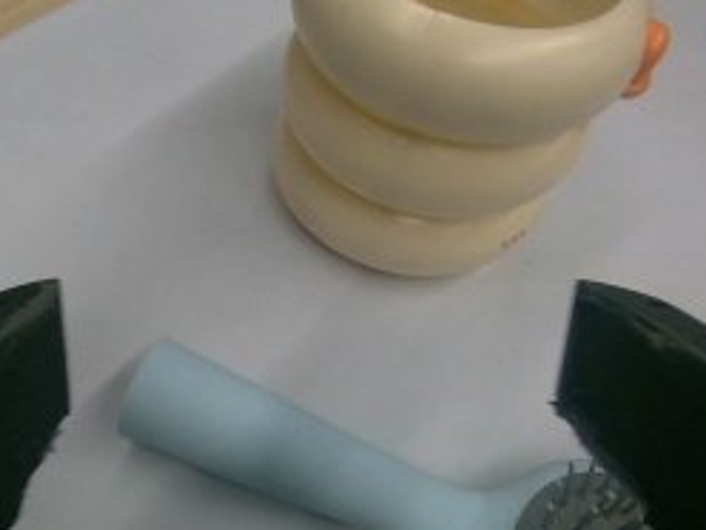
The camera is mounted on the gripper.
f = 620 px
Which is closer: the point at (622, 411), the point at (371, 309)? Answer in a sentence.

The point at (622, 411) is closer to the camera.

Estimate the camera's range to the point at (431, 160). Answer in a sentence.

I'd estimate 181mm.

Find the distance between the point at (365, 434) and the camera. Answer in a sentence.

That's 196mm.

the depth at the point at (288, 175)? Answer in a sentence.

It's roughly 220mm from the lens.

